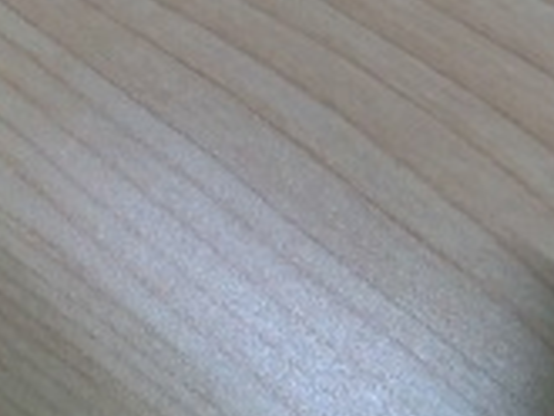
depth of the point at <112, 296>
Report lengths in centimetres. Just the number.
9.8
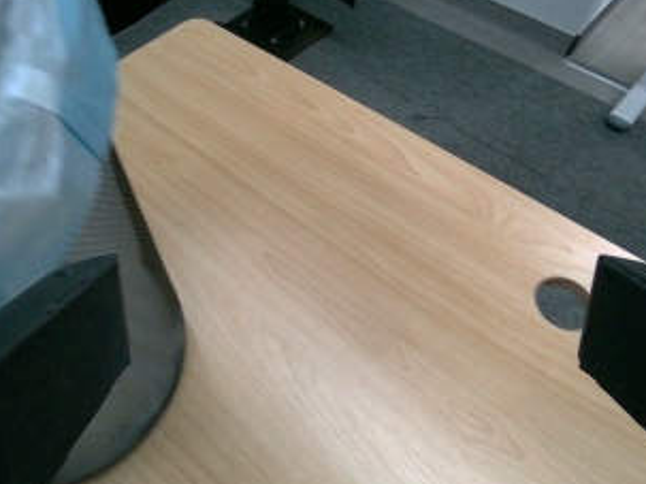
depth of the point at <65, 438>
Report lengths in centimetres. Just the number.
6.8
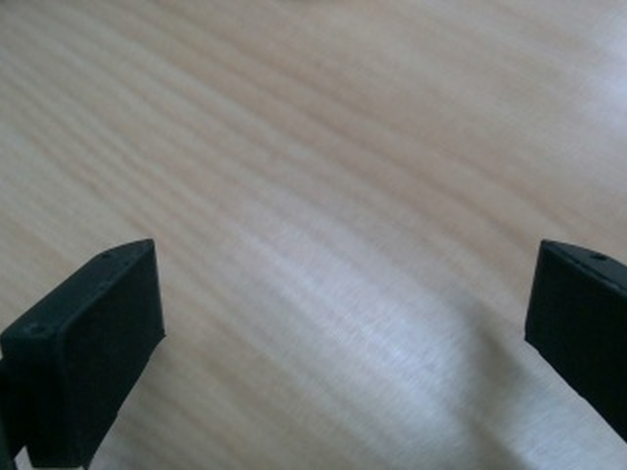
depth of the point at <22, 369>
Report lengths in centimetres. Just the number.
5.9
